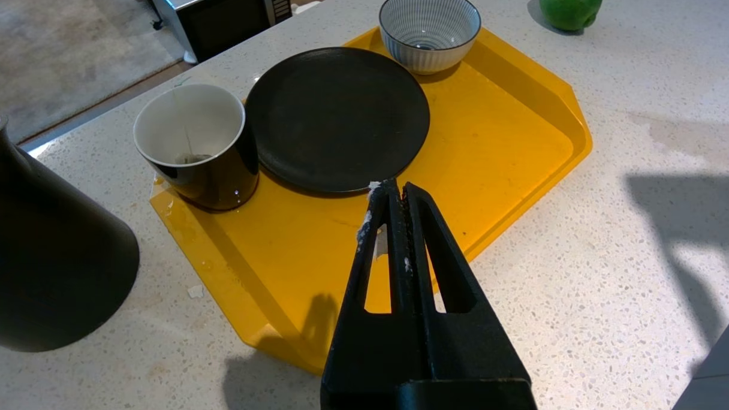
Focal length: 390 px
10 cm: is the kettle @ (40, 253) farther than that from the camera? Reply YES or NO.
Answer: YES
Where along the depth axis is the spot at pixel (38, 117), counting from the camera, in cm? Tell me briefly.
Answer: Estimated at 141.9 cm.
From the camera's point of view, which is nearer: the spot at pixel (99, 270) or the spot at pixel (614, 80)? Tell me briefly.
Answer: I'd say the spot at pixel (99, 270).
